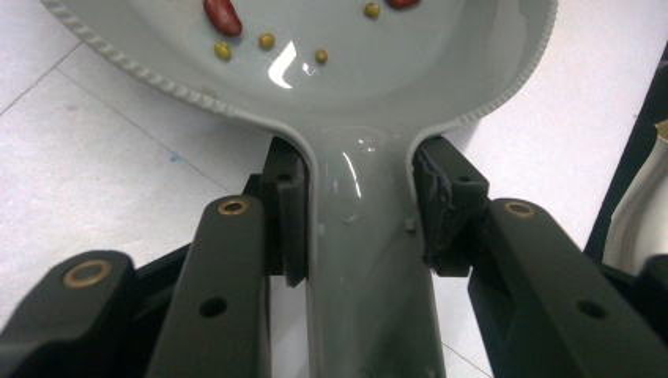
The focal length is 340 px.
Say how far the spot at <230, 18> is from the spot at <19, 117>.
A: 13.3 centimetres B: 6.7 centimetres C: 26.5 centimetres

B

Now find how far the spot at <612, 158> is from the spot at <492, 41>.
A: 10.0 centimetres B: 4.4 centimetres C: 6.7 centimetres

A

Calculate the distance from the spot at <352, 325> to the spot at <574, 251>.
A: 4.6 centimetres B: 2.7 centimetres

A

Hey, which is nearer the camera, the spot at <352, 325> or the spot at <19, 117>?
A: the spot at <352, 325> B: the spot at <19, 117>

A

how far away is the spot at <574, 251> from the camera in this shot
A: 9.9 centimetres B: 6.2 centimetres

B

